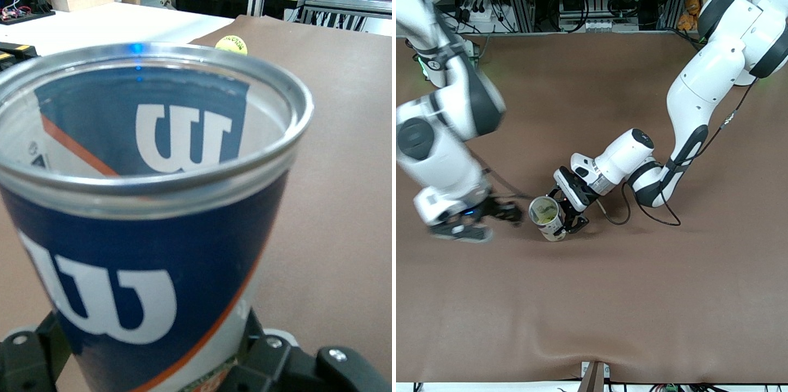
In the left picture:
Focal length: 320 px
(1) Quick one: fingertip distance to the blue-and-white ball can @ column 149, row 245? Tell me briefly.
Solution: Measured from the fingertips, the blue-and-white ball can @ column 149, row 245 is 4.0 inches away.
